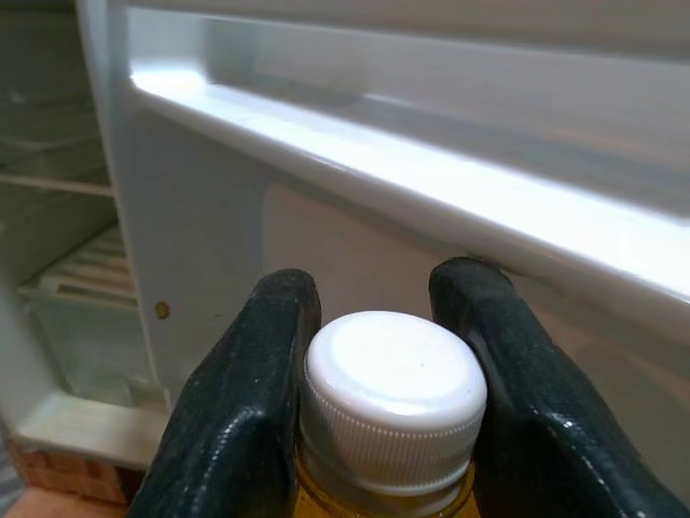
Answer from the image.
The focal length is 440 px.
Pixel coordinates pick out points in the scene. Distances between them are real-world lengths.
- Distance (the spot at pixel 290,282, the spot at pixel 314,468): 34 mm
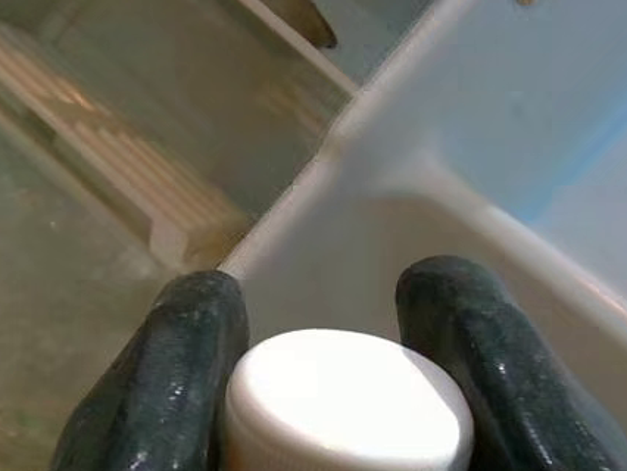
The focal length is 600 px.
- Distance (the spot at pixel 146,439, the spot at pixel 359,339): 30 mm
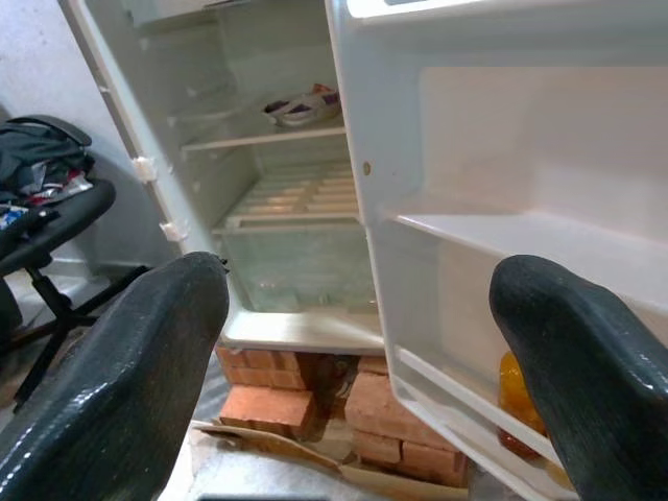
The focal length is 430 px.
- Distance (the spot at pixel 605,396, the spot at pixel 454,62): 398 mm
